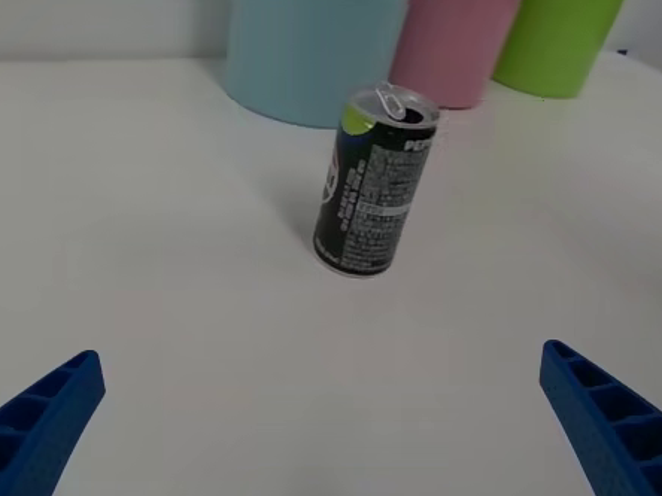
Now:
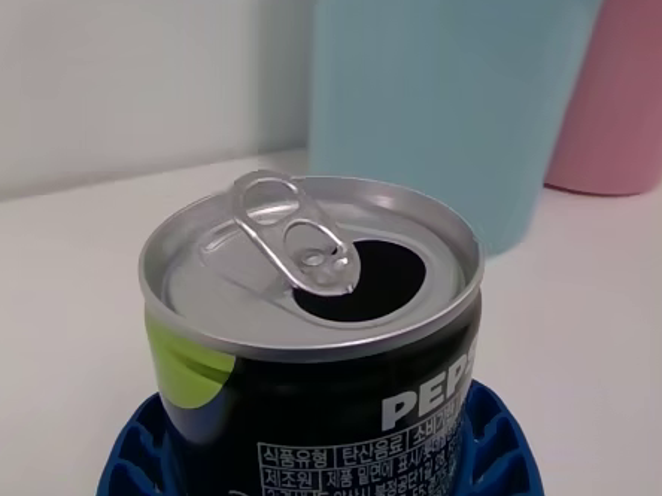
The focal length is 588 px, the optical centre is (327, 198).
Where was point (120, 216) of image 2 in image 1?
[93, 79]
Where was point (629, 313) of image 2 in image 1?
hidden
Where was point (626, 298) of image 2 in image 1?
hidden
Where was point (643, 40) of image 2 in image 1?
[458, 0]
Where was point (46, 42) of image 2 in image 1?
out of view
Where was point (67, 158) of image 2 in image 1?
[55, 38]
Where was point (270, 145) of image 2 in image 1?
[204, 52]
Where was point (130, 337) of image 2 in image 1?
[103, 138]
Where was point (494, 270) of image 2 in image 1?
hidden
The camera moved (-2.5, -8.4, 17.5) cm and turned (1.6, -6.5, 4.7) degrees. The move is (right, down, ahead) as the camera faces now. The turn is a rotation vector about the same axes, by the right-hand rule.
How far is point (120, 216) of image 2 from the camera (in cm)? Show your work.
In image 1: (93, 79)
Lens distortion: small
Corrected for the turn = (93, 79) rotated by (-1.6, 6.5, -4.7) degrees = (160, 116)
Disparity in y = 116 - 216 = -100 px
Pixels from centre = 116 - 198 = -82 px
Depth = (focal length * move down - pixels from centre * move ahead) / disparity = (588 * (-8.4) - (-82) * 17.5) / (-100) = (-4939.2 - (-1435)) / (-100) = -3504.2 / (-100) = 35.0 cm
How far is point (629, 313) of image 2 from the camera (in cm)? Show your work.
In image 1: hidden, so can't triangulate
Depth ~ 30.4 cm
